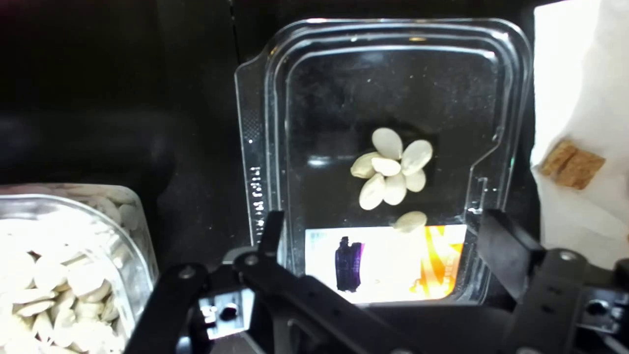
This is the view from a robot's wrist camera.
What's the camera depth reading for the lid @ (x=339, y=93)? Around 6.8 in.
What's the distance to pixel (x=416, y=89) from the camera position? Around 6.9 in.
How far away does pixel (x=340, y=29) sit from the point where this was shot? Around 6.4 in.
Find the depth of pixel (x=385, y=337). Around 2.9 in.
